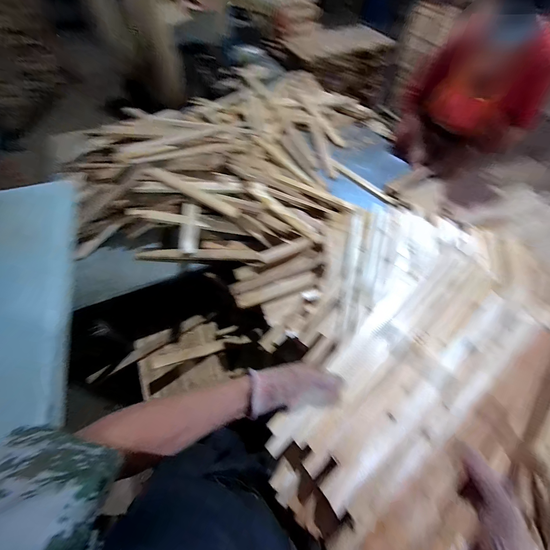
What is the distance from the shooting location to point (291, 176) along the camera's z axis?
1.235 metres

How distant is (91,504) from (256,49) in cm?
253.0

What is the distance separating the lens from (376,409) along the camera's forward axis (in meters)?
0.374

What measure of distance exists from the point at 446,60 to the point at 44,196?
5.366ft

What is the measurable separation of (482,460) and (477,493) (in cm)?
4.1

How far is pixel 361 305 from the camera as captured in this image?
21.52 inches

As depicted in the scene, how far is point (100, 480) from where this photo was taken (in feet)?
0.780

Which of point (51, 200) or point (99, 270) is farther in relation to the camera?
point (99, 270)

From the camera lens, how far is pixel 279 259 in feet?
2.896

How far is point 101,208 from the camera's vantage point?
36.64 inches

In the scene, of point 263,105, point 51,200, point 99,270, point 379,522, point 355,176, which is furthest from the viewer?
point 263,105

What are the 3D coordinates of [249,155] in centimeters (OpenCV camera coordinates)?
(-12.2, -58.4, 122.8)

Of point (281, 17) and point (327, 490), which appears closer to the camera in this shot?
point (327, 490)

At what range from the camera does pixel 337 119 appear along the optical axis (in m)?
1.552

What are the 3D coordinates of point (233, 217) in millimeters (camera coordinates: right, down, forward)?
(-155, -212, 932)

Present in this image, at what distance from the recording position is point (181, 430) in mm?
335

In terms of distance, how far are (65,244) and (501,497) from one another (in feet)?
3.672

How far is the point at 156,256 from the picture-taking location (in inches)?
35.37

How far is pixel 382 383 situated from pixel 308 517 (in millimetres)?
209

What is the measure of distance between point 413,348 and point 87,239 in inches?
42.87

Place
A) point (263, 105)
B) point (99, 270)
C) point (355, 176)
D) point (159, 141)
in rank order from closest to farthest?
point (99, 270) < point (159, 141) < point (355, 176) < point (263, 105)

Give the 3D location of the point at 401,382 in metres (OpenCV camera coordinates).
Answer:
(0.203, 0.172, 0.404)

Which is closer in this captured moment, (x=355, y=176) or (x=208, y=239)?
(x=208, y=239)
